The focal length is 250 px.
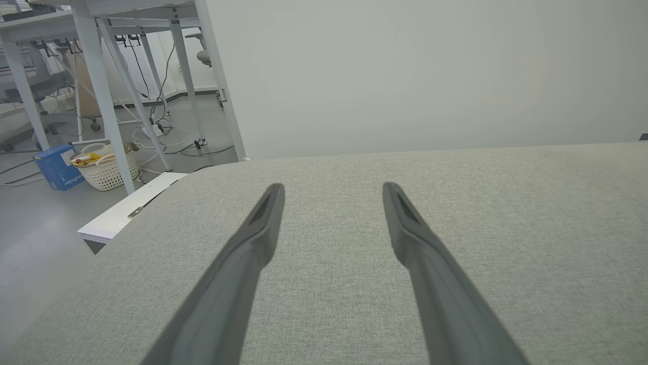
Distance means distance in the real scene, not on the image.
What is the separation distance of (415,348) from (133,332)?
24.5cm

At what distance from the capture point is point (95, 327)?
21.9 cm

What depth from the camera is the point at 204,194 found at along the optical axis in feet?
1.317

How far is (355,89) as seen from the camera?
640mm

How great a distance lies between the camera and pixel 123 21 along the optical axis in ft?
3.620

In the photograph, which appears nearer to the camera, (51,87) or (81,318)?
(81,318)

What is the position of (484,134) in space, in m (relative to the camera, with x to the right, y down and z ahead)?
(0.440, -0.106, 0.666)

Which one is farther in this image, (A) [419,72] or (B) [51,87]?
(B) [51,87]

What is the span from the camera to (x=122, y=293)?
0.250 m

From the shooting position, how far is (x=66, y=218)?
1.050 meters

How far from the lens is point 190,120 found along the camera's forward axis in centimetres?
208.1

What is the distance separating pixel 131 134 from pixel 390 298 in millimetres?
2408

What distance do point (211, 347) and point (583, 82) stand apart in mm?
880

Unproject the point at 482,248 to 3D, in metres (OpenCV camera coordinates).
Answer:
(0.163, 0.077, 0.249)

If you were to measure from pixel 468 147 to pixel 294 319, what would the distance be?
67.3 cm

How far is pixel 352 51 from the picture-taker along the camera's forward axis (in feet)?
1.946

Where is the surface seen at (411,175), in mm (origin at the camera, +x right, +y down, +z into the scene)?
(137, 3, 381)

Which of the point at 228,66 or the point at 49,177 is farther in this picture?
the point at 49,177

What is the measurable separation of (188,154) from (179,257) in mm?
1398

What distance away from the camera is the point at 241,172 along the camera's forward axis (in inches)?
18.13

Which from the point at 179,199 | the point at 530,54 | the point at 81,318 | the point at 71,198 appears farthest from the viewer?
the point at 71,198

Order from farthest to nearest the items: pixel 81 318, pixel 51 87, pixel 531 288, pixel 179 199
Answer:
pixel 51 87 → pixel 179 199 → pixel 81 318 → pixel 531 288

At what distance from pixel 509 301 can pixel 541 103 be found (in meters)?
0.637
